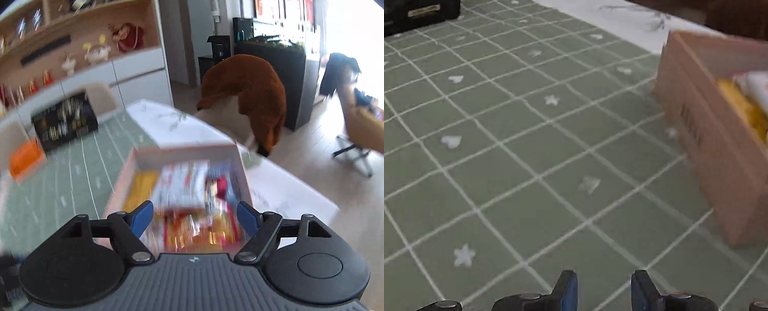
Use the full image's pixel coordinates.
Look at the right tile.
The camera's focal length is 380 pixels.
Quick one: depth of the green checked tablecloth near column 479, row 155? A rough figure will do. Close to 28 centimeters.
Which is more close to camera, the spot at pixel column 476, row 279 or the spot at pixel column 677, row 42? It looks like the spot at pixel column 476, row 279 is nearer.
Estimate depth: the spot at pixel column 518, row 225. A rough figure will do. Around 23 centimeters.
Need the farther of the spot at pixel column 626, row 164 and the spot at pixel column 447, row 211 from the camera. The spot at pixel column 626, row 164 is further away.
